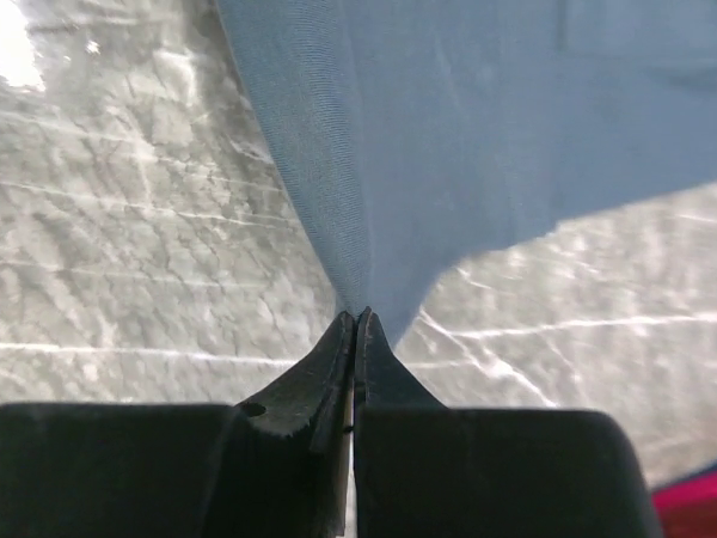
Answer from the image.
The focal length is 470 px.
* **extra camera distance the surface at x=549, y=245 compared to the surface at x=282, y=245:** 4.6 centimetres.
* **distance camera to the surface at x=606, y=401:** 34.5 centimetres.
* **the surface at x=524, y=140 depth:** 25.8 centimetres.
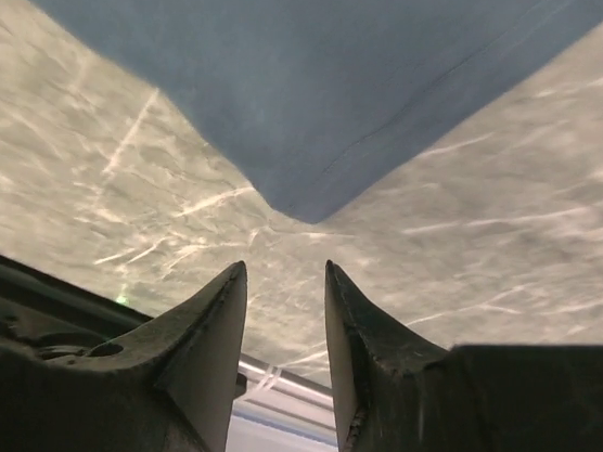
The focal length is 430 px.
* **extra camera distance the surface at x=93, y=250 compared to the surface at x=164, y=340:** 12.0 centimetres.
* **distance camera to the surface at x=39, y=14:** 12.6 centimetres.
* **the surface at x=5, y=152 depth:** 16.0 centimetres.
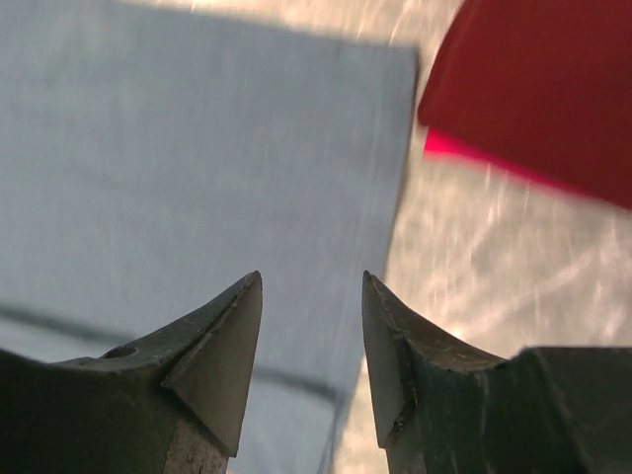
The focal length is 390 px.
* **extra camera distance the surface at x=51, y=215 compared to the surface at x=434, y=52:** 7.2 centimetres.
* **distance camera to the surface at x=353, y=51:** 22.6 centimetres.
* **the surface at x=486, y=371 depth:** 4.1 centimetres.
